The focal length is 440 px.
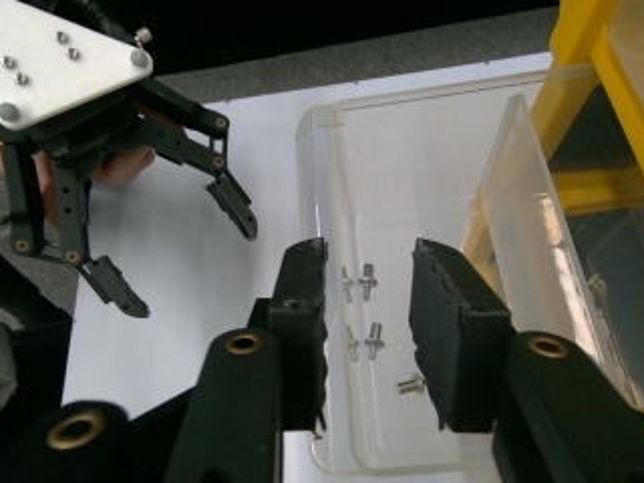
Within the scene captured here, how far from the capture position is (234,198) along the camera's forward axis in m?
0.253

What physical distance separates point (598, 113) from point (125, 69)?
0.194m

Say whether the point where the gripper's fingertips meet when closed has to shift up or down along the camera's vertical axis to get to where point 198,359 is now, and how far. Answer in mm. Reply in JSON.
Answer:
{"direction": "down", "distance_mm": 83}

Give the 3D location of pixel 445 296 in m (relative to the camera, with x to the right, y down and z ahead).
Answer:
(0.024, 0.011, 0.083)

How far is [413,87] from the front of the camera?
41.5 centimetres

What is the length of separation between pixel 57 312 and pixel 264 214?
39.5cm

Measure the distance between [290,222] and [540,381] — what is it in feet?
1.051

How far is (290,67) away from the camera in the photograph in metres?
1.236

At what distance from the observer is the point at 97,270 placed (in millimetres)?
229

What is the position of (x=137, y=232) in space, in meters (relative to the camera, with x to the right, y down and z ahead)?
(-0.162, -0.008, 0.385)

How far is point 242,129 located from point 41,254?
23.2 cm

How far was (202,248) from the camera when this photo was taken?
37.2 cm

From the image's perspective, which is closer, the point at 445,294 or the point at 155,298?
the point at 445,294

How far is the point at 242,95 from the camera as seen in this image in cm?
121.3

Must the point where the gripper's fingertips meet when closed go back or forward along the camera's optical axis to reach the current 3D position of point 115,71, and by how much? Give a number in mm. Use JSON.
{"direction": "forward", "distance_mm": 73}

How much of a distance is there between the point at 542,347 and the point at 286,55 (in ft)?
4.305

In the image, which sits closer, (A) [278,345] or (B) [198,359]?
(A) [278,345]

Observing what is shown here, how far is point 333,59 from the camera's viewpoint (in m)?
1.230

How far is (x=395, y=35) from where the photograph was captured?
121.8 centimetres

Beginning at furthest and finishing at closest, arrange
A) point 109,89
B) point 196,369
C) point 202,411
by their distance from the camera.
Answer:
point 196,369 > point 109,89 > point 202,411

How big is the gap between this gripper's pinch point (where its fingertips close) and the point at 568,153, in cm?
13.6

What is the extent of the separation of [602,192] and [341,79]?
1074 millimetres

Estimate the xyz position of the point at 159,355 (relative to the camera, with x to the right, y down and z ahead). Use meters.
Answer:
(-0.124, 0.087, 0.337)

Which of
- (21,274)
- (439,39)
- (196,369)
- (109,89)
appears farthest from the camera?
(439,39)

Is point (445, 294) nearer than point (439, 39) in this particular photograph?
Yes

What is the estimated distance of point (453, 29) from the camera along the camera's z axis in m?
1.205

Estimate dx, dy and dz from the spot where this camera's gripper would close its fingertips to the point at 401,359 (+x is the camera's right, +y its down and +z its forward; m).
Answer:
(0.046, 0.076, 0.193)
